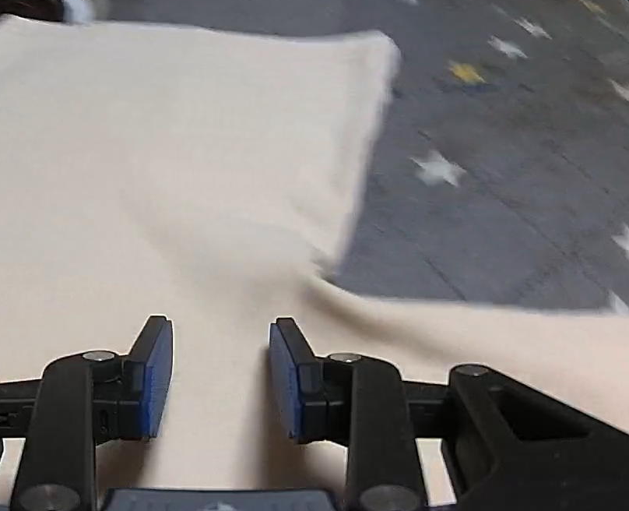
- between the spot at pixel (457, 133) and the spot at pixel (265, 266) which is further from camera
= spot at pixel (457, 133)
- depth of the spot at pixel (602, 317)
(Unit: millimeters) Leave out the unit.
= 201
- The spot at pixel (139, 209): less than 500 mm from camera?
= yes
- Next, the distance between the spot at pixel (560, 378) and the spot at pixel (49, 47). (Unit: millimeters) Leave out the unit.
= 348
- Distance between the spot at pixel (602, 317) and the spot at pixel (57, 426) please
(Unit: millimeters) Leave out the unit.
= 195
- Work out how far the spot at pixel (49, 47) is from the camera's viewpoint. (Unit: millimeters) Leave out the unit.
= 332
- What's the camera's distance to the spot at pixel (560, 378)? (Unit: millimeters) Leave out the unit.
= 178
